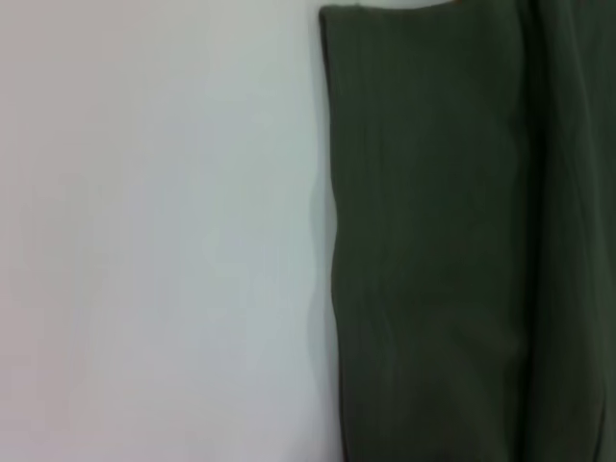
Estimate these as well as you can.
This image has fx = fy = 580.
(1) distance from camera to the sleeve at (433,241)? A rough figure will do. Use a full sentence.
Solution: The distance between the lens and the sleeve at (433,241) is 210 mm.
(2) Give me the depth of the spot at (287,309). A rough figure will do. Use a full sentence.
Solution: In this image, the depth of the spot at (287,309) is roughly 188 mm.
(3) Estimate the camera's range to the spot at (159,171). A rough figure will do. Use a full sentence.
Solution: The image puts the spot at (159,171) at a depth of 178 mm.
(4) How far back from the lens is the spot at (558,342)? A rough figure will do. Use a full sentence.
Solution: The estimated depth of the spot at (558,342) from the camera is 213 mm.
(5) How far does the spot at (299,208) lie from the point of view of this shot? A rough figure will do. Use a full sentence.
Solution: Seen from the camera, the spot at (299,208) lies at a depth of 194 mm.
